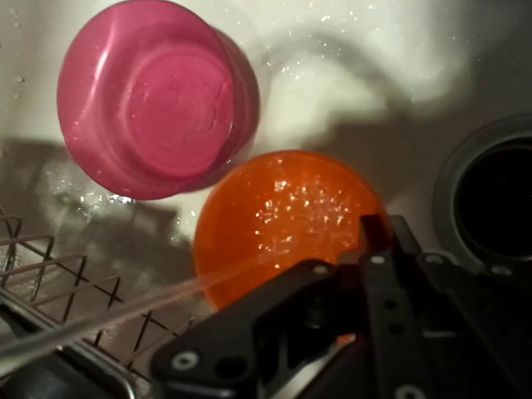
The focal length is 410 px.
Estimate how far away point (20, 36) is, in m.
0.264
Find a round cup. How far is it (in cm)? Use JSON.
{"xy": [159, 105], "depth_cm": 29.2}
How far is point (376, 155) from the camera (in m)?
0.268
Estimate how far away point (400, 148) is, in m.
0.264
